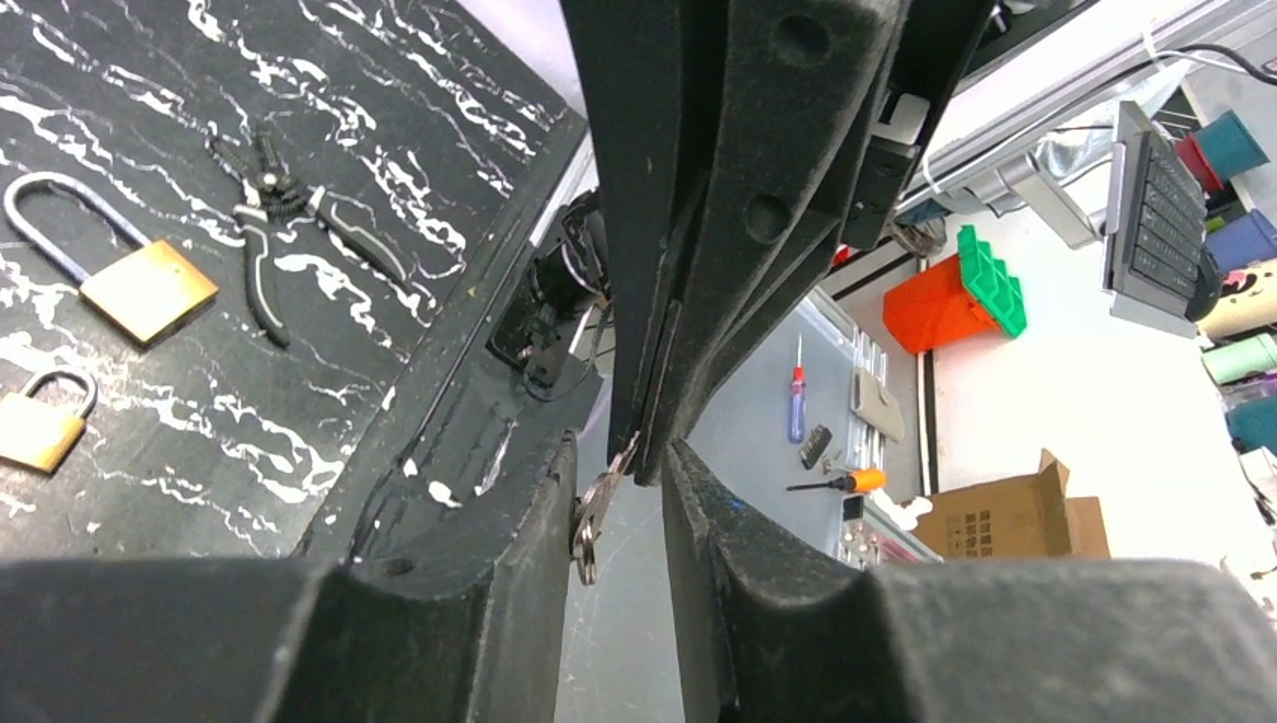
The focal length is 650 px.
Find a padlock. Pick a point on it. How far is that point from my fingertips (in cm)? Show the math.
Where the fingertips would meet: at (616, 445), depth ≈ 14.9 cm
Padlock: at (148, 292), depth ≈ 39.4 cm
Forward = object depth - fingertip depth = 39.4 - 14.9 = 24.5 cm
Right of the fingertips ≈ -29.0 cm
Down from the fingertips ≈ -6.3 cm
Total distance = √(forward² + right² + down²) = √(24.5² + (-29.0)² + (-6.3)²) = 38.5 cm
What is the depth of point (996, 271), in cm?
269.1
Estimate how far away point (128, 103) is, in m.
0.438
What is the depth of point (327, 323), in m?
0.474
